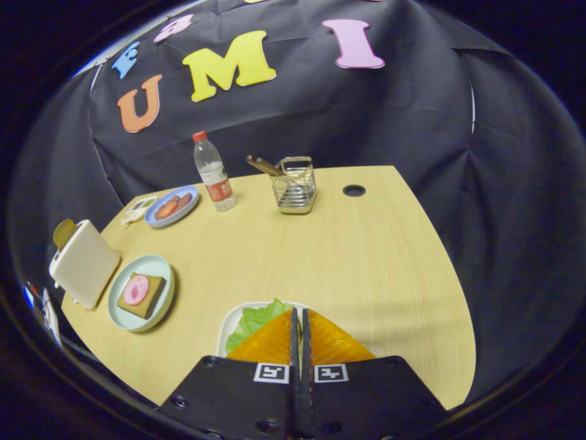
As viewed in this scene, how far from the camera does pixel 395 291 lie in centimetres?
24.0

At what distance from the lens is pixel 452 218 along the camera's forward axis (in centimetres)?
66.8

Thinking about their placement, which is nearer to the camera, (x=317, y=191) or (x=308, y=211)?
(x=308, y=211)

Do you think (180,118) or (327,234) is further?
(180,118)

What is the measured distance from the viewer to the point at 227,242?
396mm

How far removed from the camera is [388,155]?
25.74 inches

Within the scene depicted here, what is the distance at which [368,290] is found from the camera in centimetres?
25.2

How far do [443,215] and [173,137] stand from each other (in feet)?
4.163

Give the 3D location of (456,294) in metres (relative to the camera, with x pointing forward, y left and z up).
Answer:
(0.200, -0.244, -0.127)

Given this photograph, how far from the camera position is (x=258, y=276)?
12.20 inches

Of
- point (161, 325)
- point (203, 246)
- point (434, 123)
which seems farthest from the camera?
point (434, 123)

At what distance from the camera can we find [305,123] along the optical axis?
0.626 meters

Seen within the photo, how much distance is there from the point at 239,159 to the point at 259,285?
24.40 inches

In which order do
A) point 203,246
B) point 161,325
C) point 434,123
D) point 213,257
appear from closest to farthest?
point 161,325
point 213,257
point 203,246
point 434,123

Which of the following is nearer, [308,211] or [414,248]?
[414,248]

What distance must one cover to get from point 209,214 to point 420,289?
510 mm

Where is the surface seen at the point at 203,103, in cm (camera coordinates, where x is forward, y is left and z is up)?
(59.9, 36.6, 53.0)

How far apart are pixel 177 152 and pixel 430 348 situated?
1.051m

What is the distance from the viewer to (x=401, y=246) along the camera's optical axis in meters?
0.307

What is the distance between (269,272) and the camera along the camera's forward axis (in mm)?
313

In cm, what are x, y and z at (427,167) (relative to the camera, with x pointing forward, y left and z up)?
(62.9, -52.4, 24.3)

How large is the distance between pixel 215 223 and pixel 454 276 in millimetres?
513

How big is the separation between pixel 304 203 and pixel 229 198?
20.5 cm
